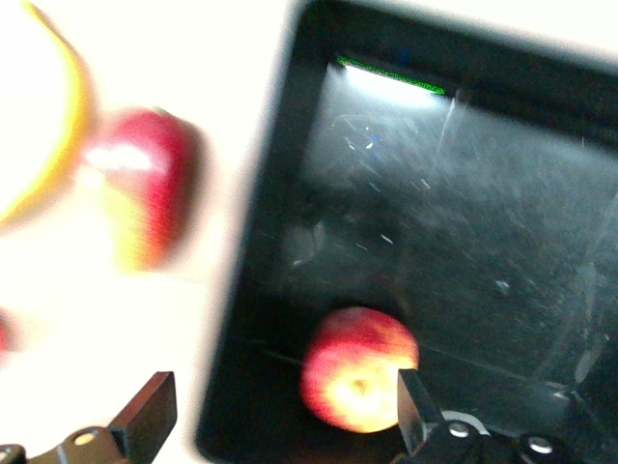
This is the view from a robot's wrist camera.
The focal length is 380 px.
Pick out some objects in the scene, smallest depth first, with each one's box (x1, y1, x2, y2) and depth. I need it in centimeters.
red apple: [84, 108, 193, 271], 21.9 cm
red apple: [300, 306, 419, 433], 21.9 cm
black plastic tray: [196, 1, 618, 464], 24.1 cm
yellow fruit: [0, 0, 94, 223], 27.1 cm

